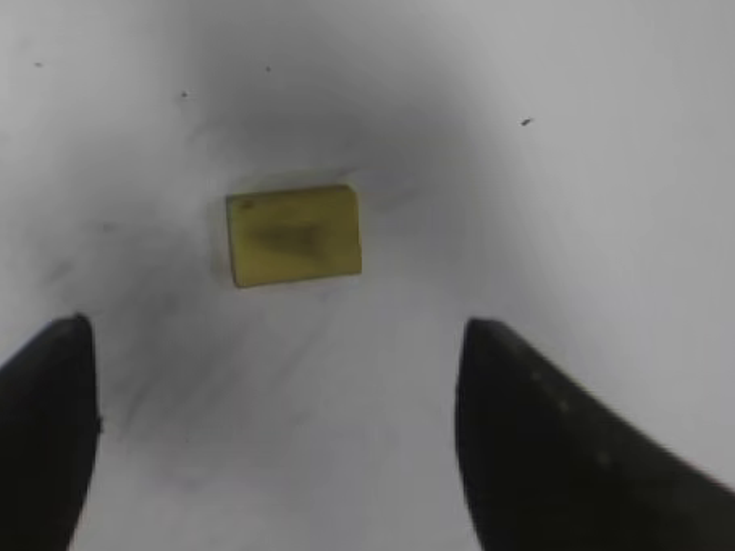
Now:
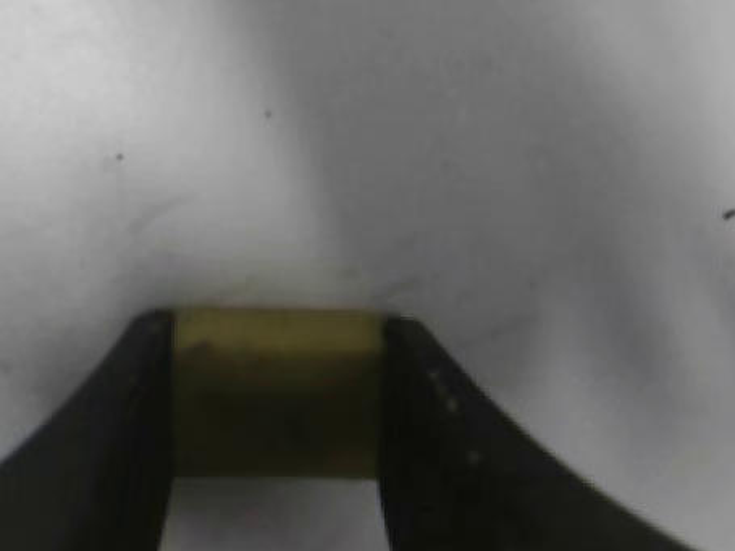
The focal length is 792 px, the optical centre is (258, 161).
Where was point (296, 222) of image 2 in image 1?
[284, 133]
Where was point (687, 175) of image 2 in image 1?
[499, 100]
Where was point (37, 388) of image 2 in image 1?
[132, 242]
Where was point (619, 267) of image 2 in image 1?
[467, 155]
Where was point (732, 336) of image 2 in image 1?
[534, 196]
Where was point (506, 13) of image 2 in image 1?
[394, 10]
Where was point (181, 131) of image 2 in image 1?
[218, 80]
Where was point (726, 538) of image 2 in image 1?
[548, 330]
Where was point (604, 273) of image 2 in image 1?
[459, 160]
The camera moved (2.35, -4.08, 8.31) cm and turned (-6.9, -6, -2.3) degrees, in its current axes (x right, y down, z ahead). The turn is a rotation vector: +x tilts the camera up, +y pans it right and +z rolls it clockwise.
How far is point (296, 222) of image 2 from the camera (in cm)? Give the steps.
Same point in image 1: (284, 133)
Lens distortion: small
Corrected for the turn = (284, 133) rotated by (6.9, 6, 2.3) degrees = (372, 39)
Shift in y = 39 − 222 = -183 px
Pixels from centre = 39 − 161 = -122 px
Depth = (focal length × move down − pixels from centre × move ahead) ÷ shift = (792 × (-4.08) − (-122) × 8.31) ÷ (-183) = (-3231.36 − (-1013.82)) ÷ (-183) = -2217.54 ÷ (-183) = 12.1 cm
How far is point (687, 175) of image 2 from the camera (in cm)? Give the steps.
Same point in image 1: (499, 100)
Lens distortion: small
Corrected for the turn = (499, 100) rotated by (6.9, 6, 2.3) degrees = (602, 10)
Shift in y = 10 − 175 = -165 px
Pixels from centre = 10 − 161 = -151 px
Depth = (focal length × move down − pixels from centre × move ahead) ÷ shift = (792 × (-4.08) − (-151) × 8.31) ÷ (-165) = (-3231.36 − (-1254.81)) ÷ (-165) = -1976.55 ÷ (-165) = 12.0 cm
